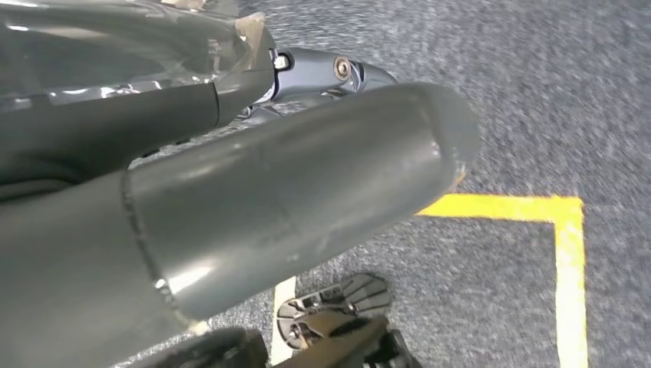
Question: Please tell me the depth of the point at [453, 299] as seen from the camera. (in centimetres)
Answer: Close to 46.8 cm.

Question: How far from the point at [568, 92] is the point at [500, 147] in centimetres?
Answer: Around 11.7 cm, point to point.

Question: camera to the point at [500, 147] distance pls
(in centimetres)
Answer: About 46.6 cm from the camera.

Question: Say how far the point at [473, 219] is from the point at [580, 70]. (in centimetres)
Answer: Roughly 25.2 cm.

Question: how far away is the point at [568, 92] from the camera in this shot
(in centimetres)
Answer: Its depth is about 45.3 cm.

Question: What's the distance from my viewpoint to the point at [388, 38] in centimetres?
Answer: The depth is 50.3 cm.

Question: Between the point at [388, 38] and the point at [545, 320], how far is it in centimetres?
Answer: Just about 45.9 cm.

Question: Estimate how far from the lens the point at [580, 70] is. (in centimetres)
Answer: The point at [580, 70] sits about 45.1 cm away.

